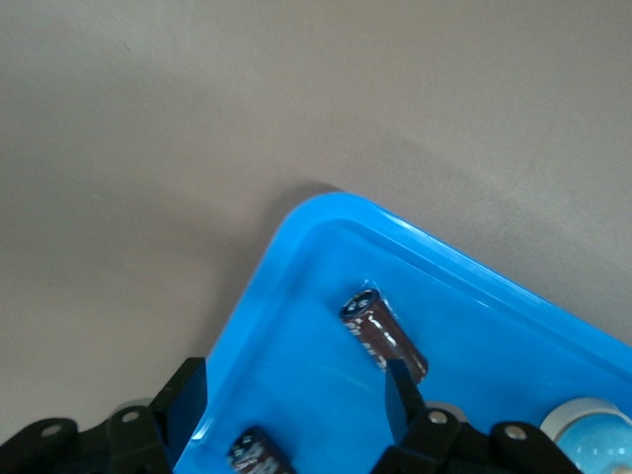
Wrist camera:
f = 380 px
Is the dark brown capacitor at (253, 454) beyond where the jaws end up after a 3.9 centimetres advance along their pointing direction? yes
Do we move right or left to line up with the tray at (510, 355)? right
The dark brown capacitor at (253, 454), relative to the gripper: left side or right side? left
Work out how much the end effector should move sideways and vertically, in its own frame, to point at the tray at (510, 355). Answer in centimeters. 14.1 to the right and 2.5 down
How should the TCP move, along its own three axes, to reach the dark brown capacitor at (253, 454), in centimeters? 3.5 to the left, 9.2 down and 8.8 forward
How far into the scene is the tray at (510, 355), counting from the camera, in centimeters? 26.0
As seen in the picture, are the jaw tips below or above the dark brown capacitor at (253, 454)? above
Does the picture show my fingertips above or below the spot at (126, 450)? above
